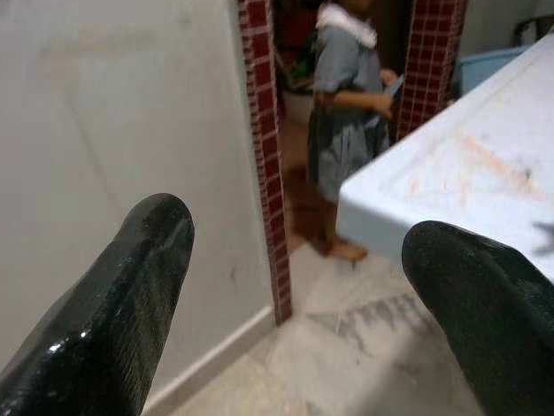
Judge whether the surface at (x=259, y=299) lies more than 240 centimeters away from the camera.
No.

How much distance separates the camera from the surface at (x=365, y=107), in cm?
About 94.5 centimeters.

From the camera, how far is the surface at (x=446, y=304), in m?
About 0.083 meters.

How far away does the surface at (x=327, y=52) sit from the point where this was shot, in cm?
About 87.8 centimeters.

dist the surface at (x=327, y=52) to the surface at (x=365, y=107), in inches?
About 6.9 inches.

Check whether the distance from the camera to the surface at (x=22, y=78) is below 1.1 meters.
Yes.

